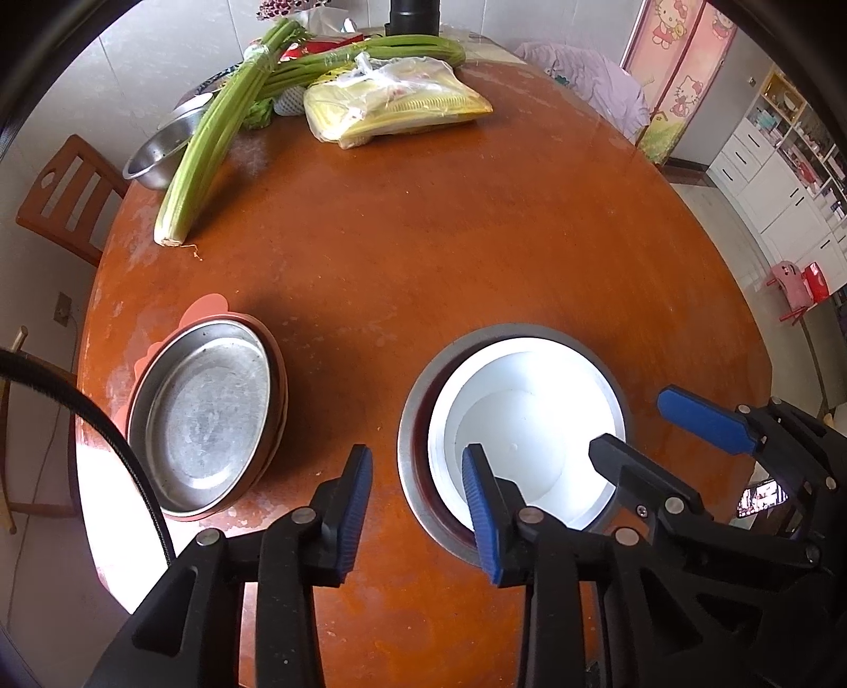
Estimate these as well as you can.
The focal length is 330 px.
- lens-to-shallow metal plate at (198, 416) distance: 18.9 centimeters.
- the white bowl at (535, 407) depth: 20.1 centimeters.
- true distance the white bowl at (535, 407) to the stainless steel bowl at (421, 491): 9.3 centimeters.
